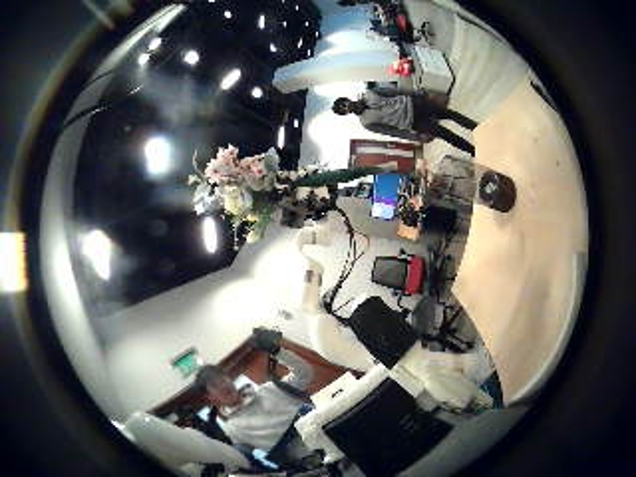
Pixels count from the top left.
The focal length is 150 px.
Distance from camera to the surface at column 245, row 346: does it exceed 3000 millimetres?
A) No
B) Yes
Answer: A)
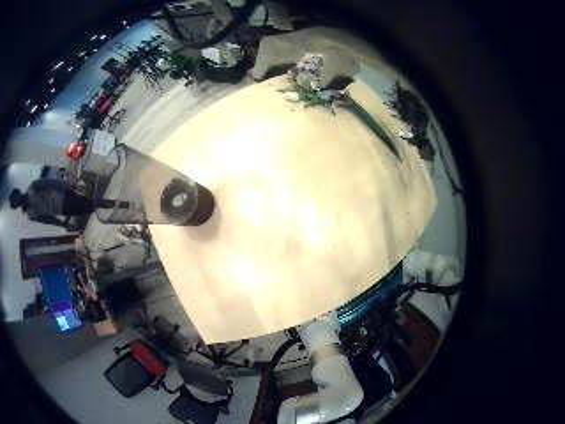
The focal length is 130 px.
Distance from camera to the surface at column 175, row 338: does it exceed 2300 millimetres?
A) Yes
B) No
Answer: B)
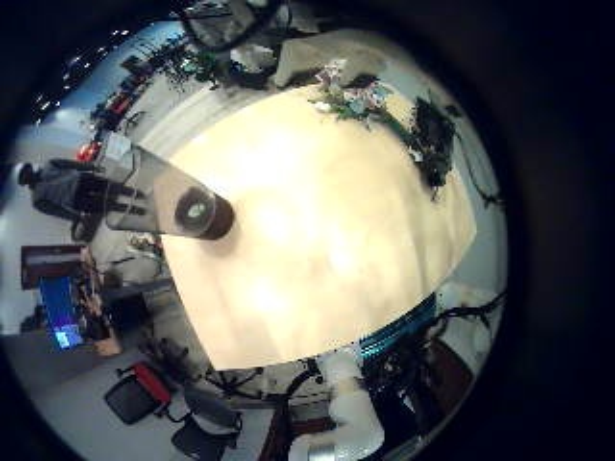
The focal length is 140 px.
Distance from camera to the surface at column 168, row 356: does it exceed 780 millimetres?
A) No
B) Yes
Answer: B)
